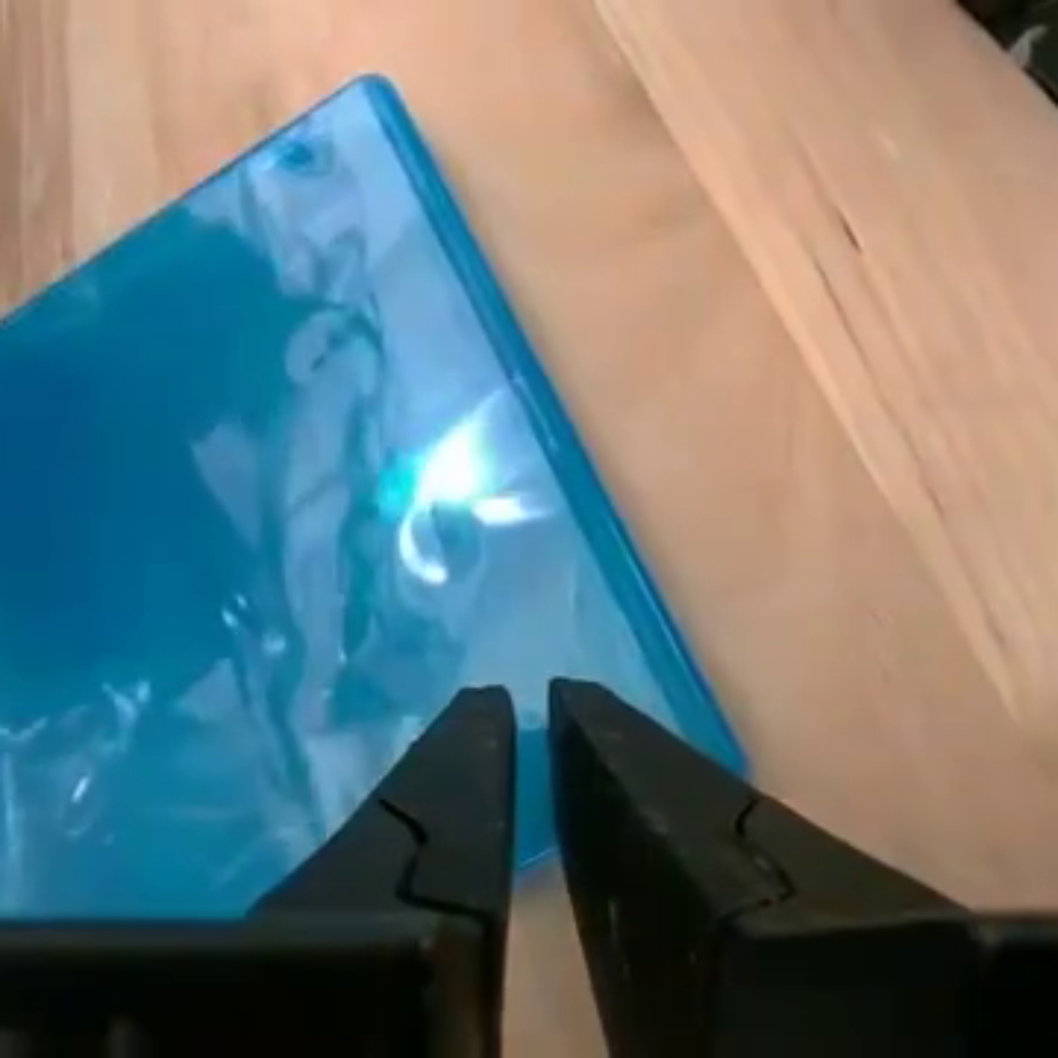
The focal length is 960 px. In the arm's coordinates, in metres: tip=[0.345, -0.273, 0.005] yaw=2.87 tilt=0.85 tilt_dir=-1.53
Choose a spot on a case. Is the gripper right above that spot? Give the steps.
Case: at (192, 559)
Going straight down, the gripper lands at: (542, 726)
Gap right in the image ≈ -0.070 m
Gap up in the image ≈ 0.044 m
Image right, in the arm's axes = (cos(yaw), sin(yaw)) = (cos(2.87), sin(2.87)) = (-0.963, 0.268)
Image up, in the arm's axes = (-sin(yaw), cos(yaw)) = (-0.268, -0.963)
Move = gap right · image right + gap up · image up = -0.070 · (-0.963, 0.268) + 0.044 · (-0.268, -0.963) = (0.056, -0.061) m
New position = tip + move = (0.345, -0.273) + (0.056, -0.061) = (0.401, -0.334) m
Length of the move = √(0.056² + (-0.061)²) = 0.083 m
Lined up (within 0.02 m)? 0.083 ≥ 0.02, so no
